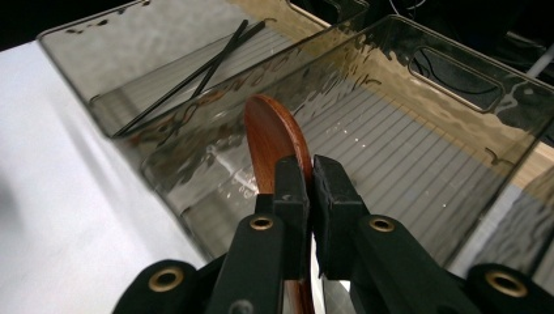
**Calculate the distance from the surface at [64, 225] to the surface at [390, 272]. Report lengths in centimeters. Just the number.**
25.6

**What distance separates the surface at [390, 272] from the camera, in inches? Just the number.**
2.1

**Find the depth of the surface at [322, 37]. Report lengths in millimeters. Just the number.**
249

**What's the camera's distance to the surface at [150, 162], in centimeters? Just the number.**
16.7

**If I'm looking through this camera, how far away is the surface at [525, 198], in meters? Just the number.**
0.234

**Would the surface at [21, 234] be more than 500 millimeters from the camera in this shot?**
no

